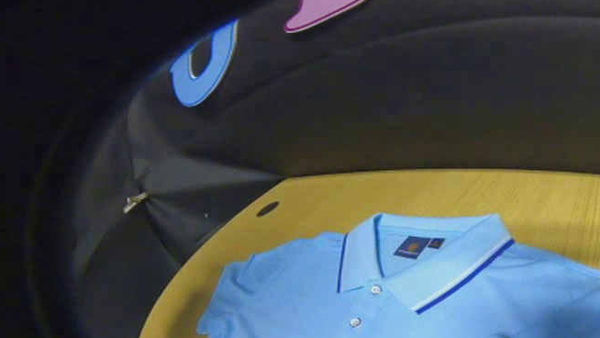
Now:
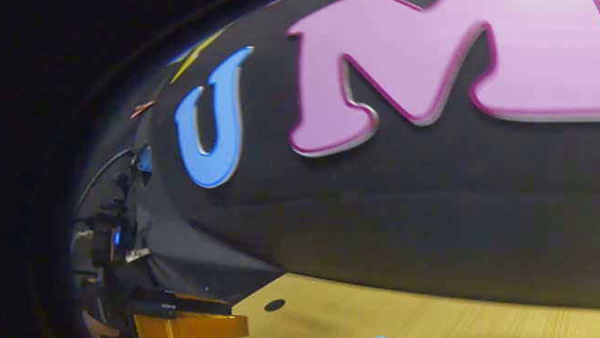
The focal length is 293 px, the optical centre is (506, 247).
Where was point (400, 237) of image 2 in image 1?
[401, 95]
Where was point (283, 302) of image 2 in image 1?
[276, 204]
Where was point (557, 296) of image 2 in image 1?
[582, 156]
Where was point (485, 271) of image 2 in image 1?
[500, 126]
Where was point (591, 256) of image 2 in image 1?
out of view
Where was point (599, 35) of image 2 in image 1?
out of view
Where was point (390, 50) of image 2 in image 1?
out of view
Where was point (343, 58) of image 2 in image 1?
out of view
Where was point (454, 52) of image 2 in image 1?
out of view
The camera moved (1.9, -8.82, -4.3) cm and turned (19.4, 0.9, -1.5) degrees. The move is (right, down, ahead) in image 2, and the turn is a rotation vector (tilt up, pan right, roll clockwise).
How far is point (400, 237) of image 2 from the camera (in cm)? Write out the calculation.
Match in image 1: (401, 95)
Lens distortion: too large to triangulate
Depth ~ 39.4 cm
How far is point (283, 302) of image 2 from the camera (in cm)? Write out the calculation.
Match in image 1: (276, 204)
Lens distortion: too large to triangulate
Depth ~ 51.9 cm
